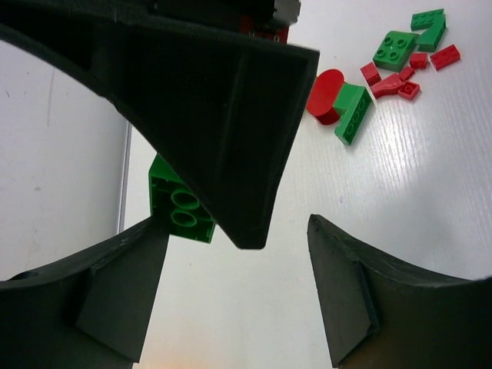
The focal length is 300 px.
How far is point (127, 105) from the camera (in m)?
0.090
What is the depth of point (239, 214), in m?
0.118
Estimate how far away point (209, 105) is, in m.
0.099
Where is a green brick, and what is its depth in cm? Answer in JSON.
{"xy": [397, 46], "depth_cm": 34.5}
